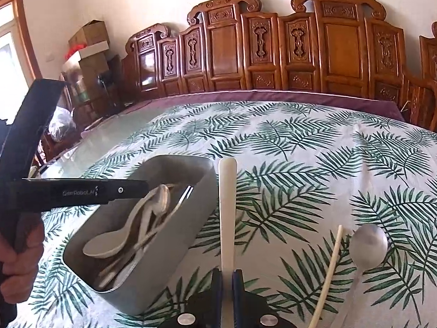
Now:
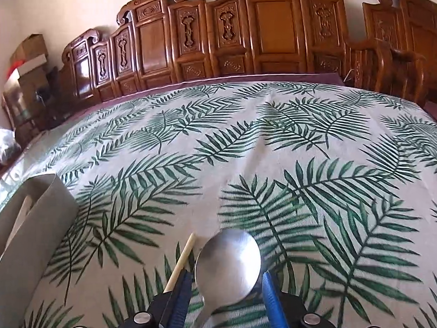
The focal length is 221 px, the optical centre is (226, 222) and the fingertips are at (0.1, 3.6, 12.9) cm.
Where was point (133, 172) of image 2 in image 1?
[269, 171]
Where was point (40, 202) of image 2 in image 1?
[204, 181]
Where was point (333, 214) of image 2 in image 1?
[415, 224]
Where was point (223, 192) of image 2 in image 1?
[351, 200]
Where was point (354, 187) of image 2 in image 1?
[424, 209]
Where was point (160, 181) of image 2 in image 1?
[299, 184]
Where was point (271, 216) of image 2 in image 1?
[383, 220]
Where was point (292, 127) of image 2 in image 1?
[381, 158]
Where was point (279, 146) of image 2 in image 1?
[377, 173]
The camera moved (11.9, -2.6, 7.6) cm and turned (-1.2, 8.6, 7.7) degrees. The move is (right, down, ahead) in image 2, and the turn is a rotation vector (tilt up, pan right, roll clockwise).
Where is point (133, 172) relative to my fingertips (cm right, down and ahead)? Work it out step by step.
Match in image 1: (269, 171)
Lens distortion: too large to triangulate
Depth ~ 25.0 cm
Right of the camera ~ -11.5 cm
Down from the camera ~ -6.2 cm
From the fingertips = (right, down, depth) - fingertips = (-11.5, -6.2, 25.0) - (0.1, 3.6, 12.9) = (-11.6, -9.8, 12.1) cm
Between the fingers? no
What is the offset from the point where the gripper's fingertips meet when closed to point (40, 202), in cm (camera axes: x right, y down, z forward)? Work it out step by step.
Match in image 1: (204, 181)
Lens distortion: too large to triangulate
Depth ~ 16.3 cm
Right of the camera ~ -18.7 cm
Down from the camera ~ -2.0 cm
From the fingertips = (right, down, depth) - fingertips = (-18.7, -2.0, 16.3) - (0.1, 3.6, 12.9) = (-18.8, -5.6, 3.4) cm
Between the fingers? no
